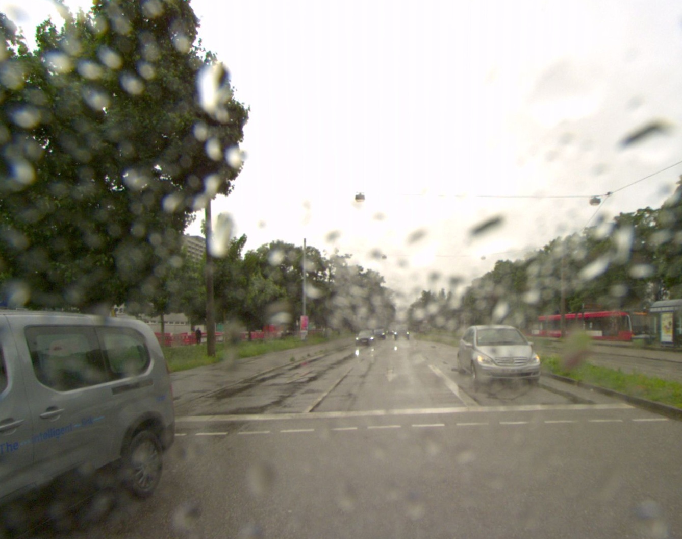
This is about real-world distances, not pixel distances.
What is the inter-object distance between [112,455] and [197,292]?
31.8m

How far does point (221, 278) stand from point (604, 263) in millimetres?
57229

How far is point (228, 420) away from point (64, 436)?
585 centimetres

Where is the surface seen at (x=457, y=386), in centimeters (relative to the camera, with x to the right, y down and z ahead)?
(331, 326, 1244)

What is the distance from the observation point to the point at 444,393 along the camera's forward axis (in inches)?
442

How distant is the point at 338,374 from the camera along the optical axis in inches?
662

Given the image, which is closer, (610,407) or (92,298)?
(610,407)

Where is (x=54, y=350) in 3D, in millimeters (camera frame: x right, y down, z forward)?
(-2216, 659, 3815)

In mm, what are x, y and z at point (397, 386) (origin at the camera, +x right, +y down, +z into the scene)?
(1655, 3369, 12919)

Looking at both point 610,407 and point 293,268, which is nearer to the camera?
point 610,407

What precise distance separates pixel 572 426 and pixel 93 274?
12099mm

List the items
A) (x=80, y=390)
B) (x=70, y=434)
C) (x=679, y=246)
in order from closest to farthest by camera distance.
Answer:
(x=70, y=434) < (x=80, y=390) < (x=679, y=246)

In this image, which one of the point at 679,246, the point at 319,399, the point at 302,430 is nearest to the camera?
the point at 302,430

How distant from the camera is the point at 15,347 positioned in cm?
345

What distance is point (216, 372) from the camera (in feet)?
59.1

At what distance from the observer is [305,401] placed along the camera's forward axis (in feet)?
36.6

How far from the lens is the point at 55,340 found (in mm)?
3871

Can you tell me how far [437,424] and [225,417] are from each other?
4.47 m

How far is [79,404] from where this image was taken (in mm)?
3856

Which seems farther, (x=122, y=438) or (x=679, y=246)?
(x=679, y=246)

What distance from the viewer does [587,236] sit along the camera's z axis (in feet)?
253

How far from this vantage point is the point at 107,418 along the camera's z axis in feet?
13.4

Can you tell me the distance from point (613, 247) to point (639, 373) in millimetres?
56807
